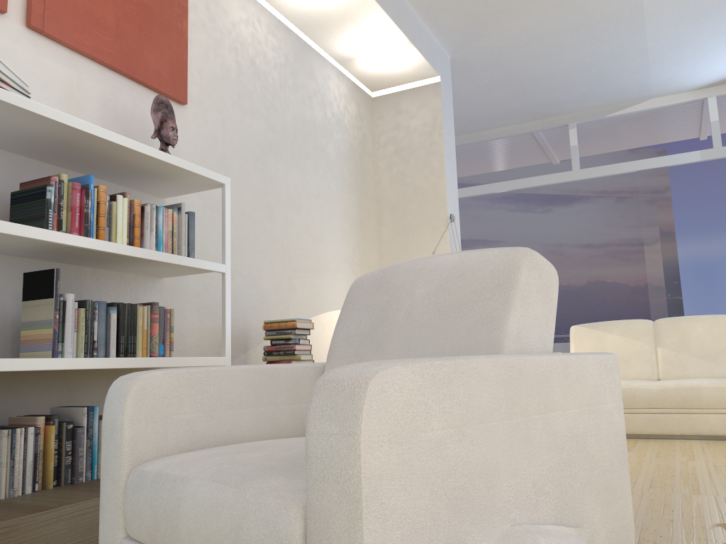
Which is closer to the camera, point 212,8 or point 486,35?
point 212,8

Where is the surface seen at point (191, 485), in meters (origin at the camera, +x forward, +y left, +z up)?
(1.17, 0.32, -0.40)

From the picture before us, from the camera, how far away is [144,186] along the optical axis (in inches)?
128

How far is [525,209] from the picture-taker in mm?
13111

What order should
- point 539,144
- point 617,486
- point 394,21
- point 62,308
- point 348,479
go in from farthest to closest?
1. point 539,144
2. point 394,21
3. point 62,308
4. point 617,486
5. point 348,479

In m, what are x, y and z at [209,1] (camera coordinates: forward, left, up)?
(4.01, 0.98, 1.73)

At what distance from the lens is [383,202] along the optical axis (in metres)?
6.03

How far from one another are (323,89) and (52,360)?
3.66m

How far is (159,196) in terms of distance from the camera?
3.43 meters

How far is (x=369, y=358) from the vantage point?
5.49 ft

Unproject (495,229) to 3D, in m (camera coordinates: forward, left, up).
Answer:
(12.88, -2.72, 0.86)

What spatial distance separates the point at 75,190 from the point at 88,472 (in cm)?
110

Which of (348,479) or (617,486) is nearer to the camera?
(348,479)

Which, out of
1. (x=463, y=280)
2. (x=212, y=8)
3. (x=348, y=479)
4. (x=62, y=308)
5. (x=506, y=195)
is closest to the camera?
(x=348, y=479)

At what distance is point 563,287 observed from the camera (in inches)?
514

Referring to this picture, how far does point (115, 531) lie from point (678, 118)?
27.3ft

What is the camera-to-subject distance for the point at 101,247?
2.49 metres

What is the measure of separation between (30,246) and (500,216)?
11.3 metres

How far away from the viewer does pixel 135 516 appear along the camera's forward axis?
1321mm

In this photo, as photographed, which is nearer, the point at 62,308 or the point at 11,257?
the point at 62,308

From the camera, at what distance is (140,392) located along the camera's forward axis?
4.77 feet

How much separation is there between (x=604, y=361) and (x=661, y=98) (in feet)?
23.3

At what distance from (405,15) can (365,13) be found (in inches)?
20.6
